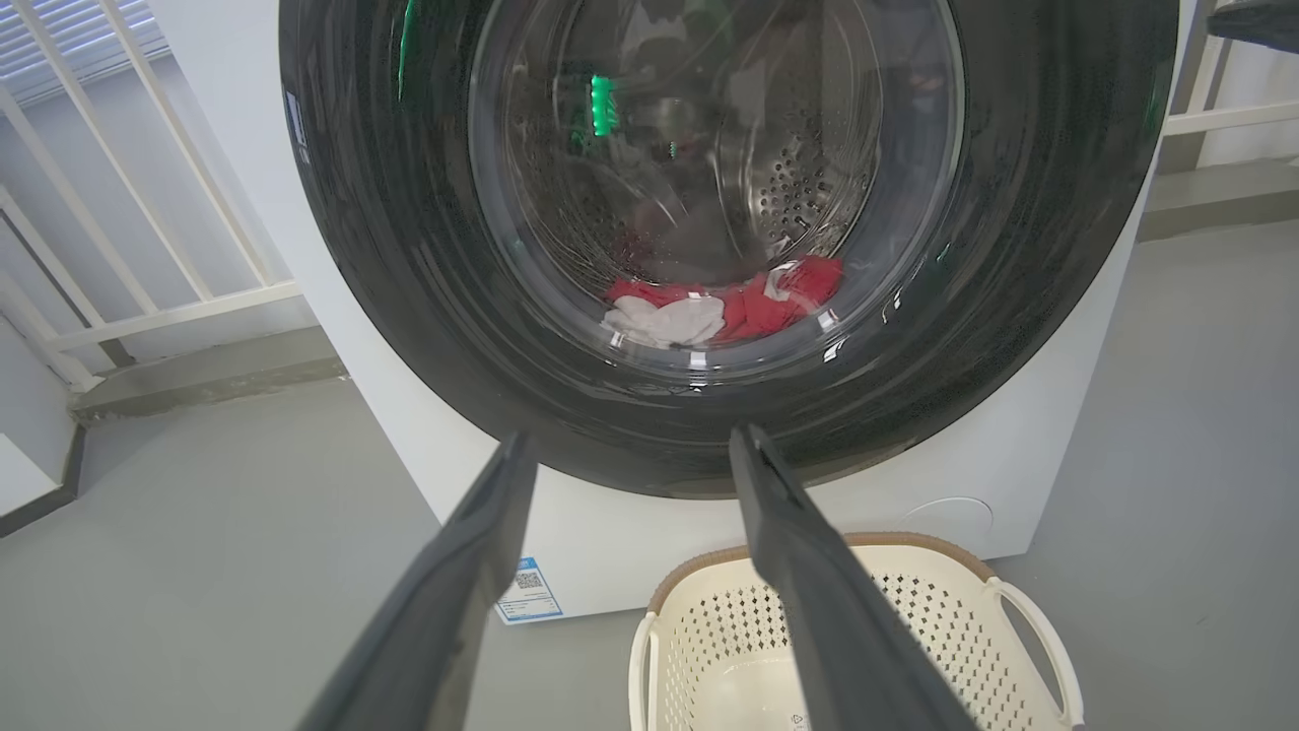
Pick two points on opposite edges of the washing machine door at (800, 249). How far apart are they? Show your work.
Actual span: about 44.9 cm
Endpoints: (329, 249), (1109, 249)
Apparent span = 1109 - 329 = 780 px
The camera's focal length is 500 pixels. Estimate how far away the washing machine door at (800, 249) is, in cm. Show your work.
Depth = focal length * actual span / apparent span = 500 * 44.9 / 780 = 28.8 cm
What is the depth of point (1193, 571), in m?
0.452
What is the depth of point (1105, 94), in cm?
24.1
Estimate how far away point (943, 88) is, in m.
0.287
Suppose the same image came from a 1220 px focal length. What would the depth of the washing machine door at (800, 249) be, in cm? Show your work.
Depth = focal length * actual span / apparent span = 1220 * 44.9 / 780 = 70.2 cm
